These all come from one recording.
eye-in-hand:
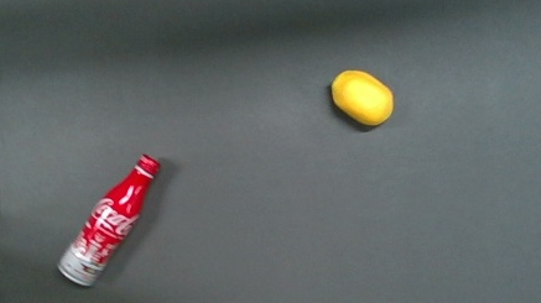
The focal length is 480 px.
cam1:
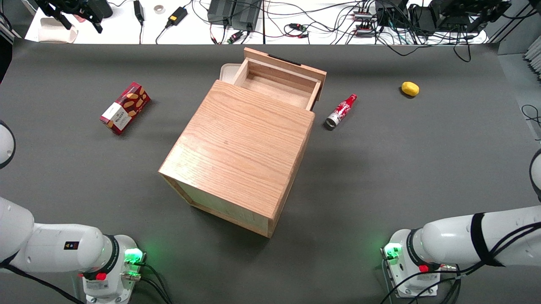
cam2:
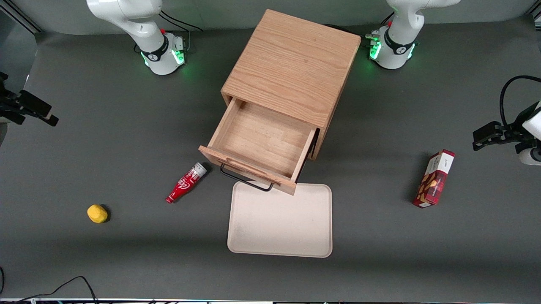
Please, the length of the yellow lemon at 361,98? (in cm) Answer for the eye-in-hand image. approx. 8.4 cm
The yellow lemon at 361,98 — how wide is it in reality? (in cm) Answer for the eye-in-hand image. approx. 5.8 cm
